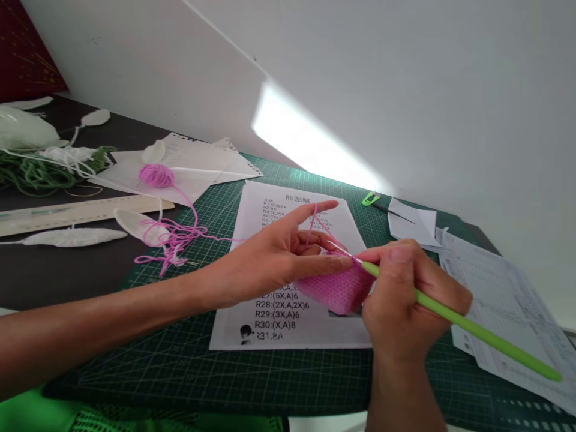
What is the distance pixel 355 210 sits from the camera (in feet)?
1.270

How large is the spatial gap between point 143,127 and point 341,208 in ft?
1.434

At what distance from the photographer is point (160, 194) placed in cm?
24.5

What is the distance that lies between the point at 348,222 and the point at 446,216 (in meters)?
0.320

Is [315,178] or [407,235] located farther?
[315,178]

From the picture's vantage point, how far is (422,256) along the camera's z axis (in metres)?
0.139

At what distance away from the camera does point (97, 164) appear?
22.7cm

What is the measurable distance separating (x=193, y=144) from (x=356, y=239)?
0.374 metres

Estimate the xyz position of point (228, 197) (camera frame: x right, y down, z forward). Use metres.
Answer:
(-0.094, -0.038, 0.292)

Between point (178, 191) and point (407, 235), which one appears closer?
point (178, 191)

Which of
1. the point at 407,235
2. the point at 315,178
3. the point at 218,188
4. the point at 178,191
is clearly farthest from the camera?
the point at 315,178

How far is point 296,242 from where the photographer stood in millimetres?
170

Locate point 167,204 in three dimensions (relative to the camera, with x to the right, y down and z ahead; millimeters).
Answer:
(-160, -19, 239)

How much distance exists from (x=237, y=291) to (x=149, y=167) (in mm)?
238

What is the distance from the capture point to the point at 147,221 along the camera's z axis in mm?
210

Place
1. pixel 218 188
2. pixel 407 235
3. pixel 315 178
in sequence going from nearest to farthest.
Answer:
pixel 218 188 < pixel 407 235 < pixel 315 178

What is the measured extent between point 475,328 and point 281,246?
0.124 m

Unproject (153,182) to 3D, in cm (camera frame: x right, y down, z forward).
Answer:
(-17.9, -5.9, 23.7)

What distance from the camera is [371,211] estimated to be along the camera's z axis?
40.4 cm

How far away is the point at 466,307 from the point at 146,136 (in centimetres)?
49.4

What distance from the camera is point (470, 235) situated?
47.0cm

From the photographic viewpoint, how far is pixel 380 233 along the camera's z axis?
362mm
